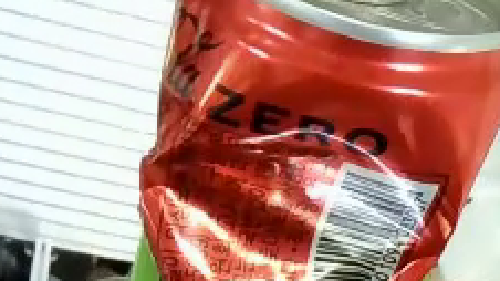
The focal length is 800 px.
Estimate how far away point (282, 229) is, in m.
0.11
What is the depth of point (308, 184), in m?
0.11
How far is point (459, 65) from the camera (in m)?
0.11
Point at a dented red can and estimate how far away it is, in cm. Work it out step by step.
Location: (306, 204)
Edges: (140, 188), (439, 257)
Apparent span = √((439 - 140)² + (257 - 188)²) = 307 px
True span ≈ 4.6 cm
Distance from the camera = focal length · true span / apparent span = 800 · 4.6 / 307 = 12.0 cm
